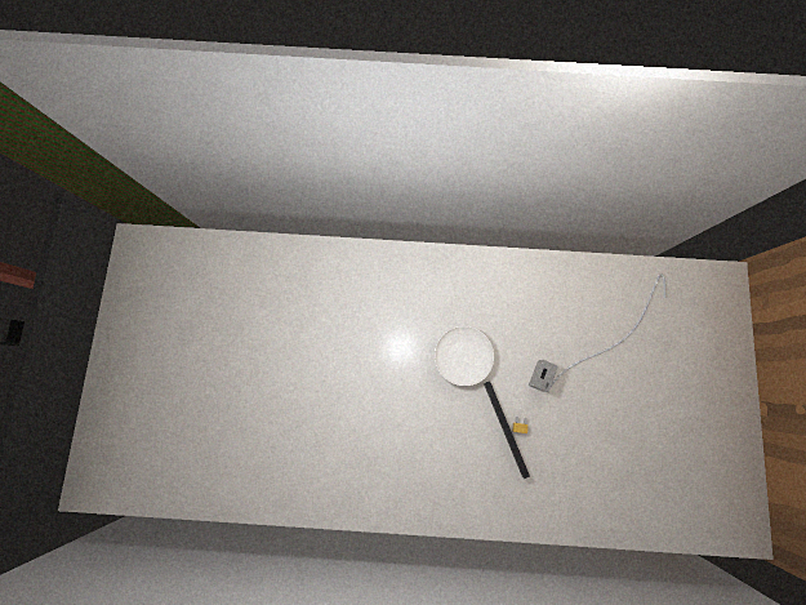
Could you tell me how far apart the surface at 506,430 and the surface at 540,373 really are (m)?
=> 0.168 metres.
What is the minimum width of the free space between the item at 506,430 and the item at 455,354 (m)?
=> 0.014 metres.
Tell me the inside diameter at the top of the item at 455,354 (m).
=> 0.150 metres.
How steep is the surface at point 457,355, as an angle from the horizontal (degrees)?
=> 0°.
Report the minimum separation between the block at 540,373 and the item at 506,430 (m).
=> 0.092 metres.
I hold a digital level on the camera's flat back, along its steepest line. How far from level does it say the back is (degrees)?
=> 10°.
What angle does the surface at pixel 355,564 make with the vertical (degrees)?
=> 0°.
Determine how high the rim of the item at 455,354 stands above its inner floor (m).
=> 0.036 metres.
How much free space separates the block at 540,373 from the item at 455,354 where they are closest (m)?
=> 0.110 metres.
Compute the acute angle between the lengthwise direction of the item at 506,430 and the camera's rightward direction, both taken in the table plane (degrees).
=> 69°.
